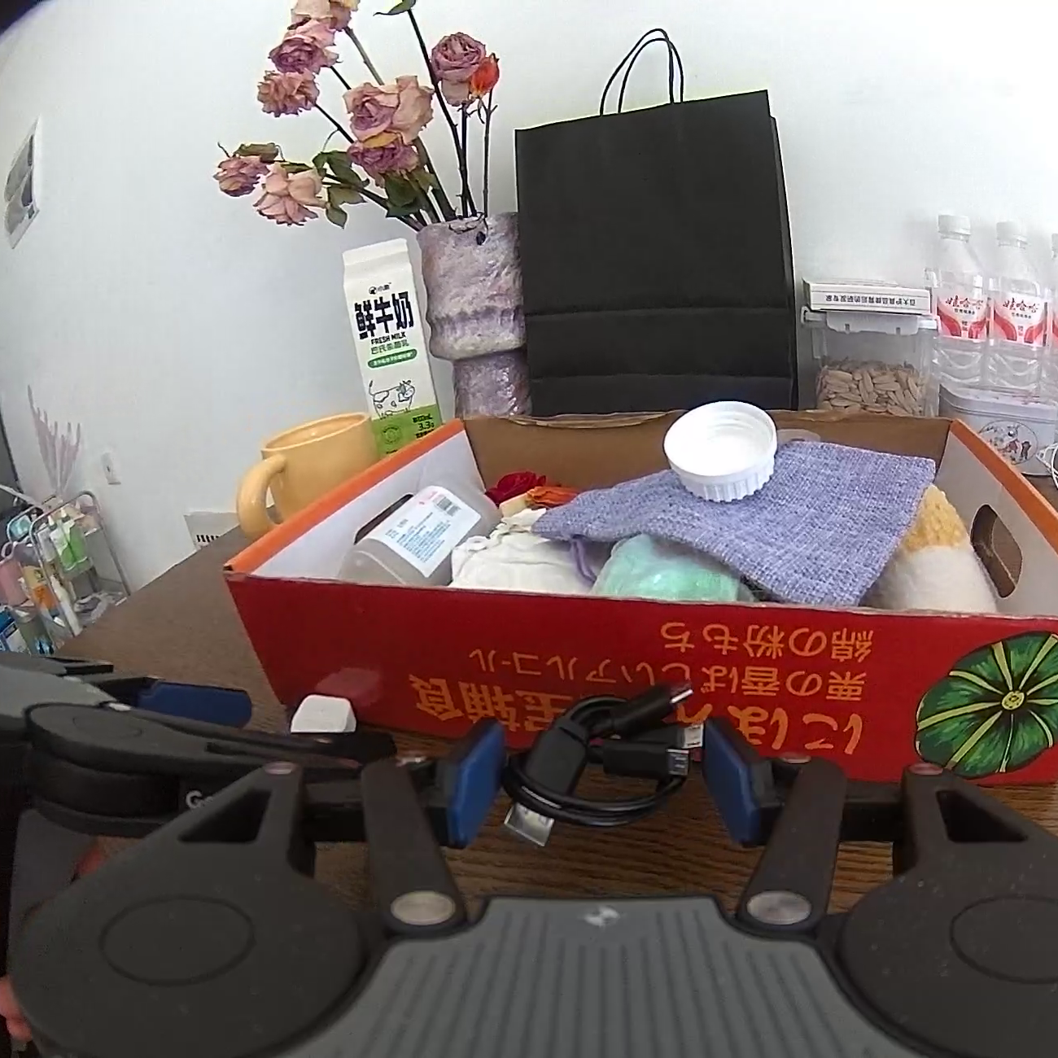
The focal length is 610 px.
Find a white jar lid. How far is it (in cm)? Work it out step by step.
Pixel: (718, 446)
Endpoints: (665, 451), (776, 451)
Size in pixels = 776 - 665 = 111 px
Real size: about 4.0 cm
Depth = focal length * real size / size in pixels = 610 * 4.0 / 111 = 22.0 cm
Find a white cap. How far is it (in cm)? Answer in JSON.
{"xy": [1007, 229], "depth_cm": 40.3}
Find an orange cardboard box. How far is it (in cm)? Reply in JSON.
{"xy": [990, 696], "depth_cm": 14.9}
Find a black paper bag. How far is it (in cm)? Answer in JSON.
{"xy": [654, 218], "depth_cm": 45.9}
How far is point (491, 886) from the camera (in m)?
0.163
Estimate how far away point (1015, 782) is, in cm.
16.4
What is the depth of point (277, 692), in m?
0.241
